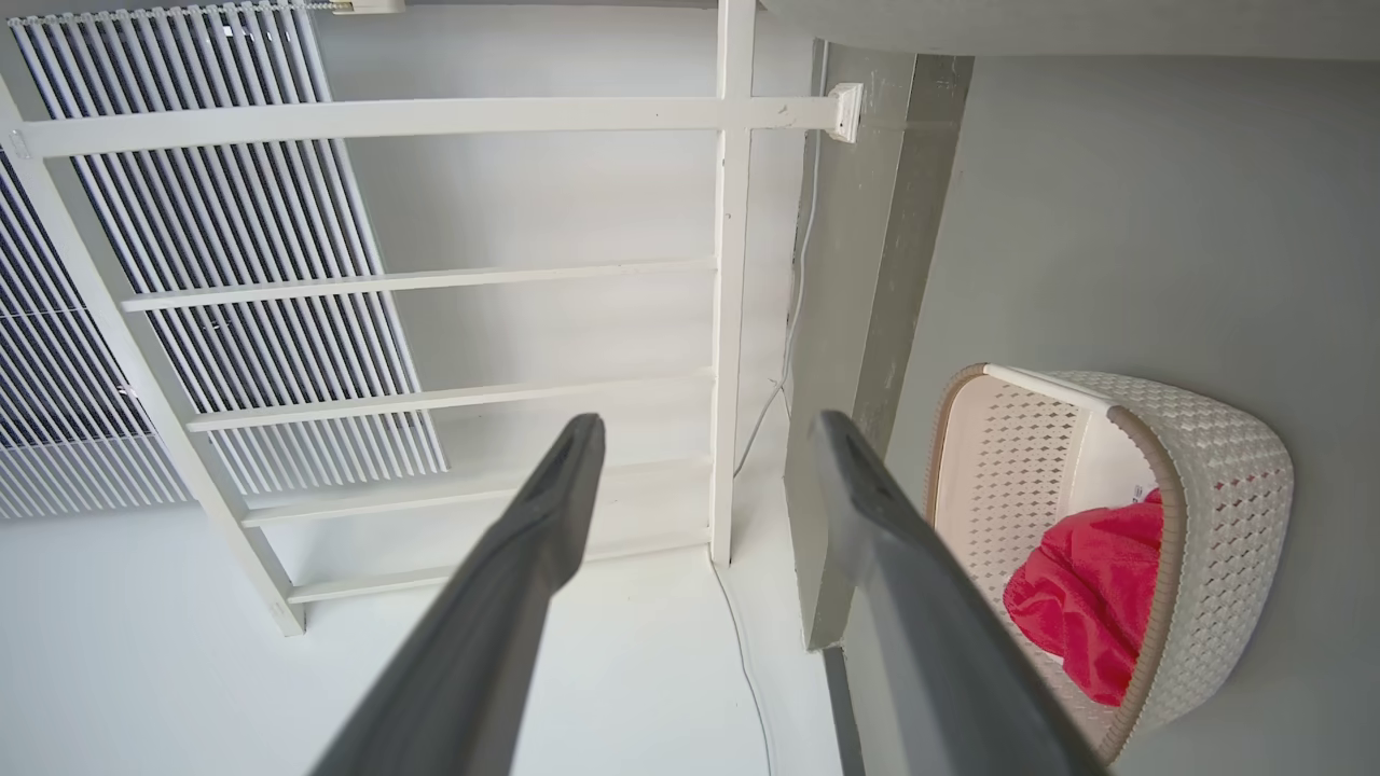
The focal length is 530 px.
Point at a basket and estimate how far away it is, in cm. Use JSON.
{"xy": [1061, 443], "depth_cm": 49.6}
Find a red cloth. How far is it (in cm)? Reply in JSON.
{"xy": [1080, 591], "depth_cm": 39.6}
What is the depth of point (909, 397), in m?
0.80
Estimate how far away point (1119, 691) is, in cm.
35.6
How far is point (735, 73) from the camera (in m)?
0.68
